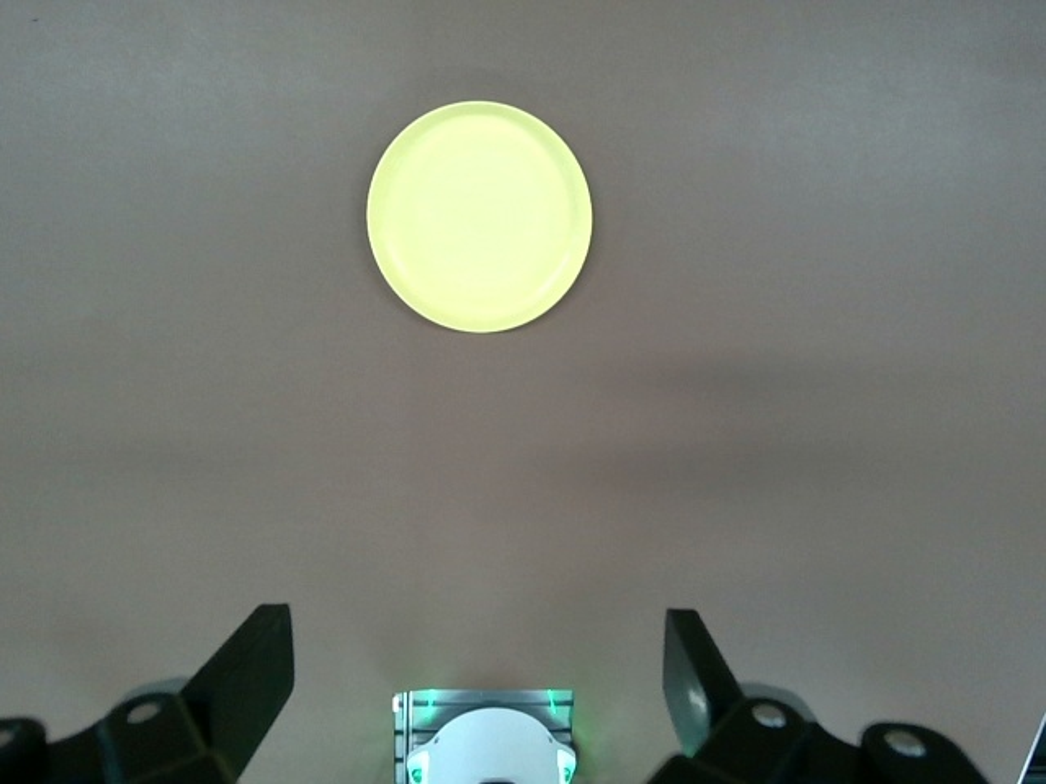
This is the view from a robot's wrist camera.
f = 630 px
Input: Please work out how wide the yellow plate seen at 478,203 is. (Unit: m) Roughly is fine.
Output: 0.18
